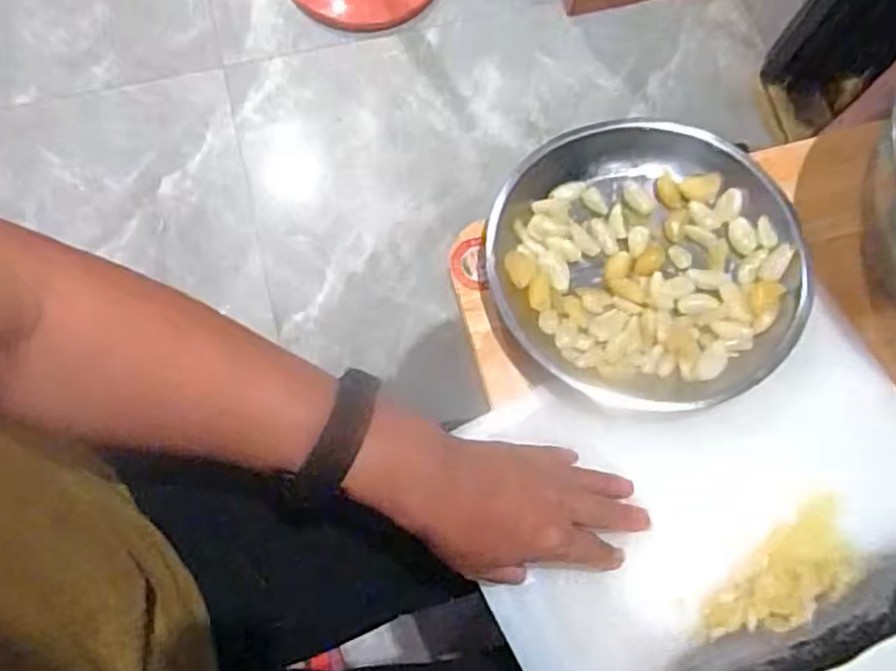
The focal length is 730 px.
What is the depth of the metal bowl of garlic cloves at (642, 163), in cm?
52.5
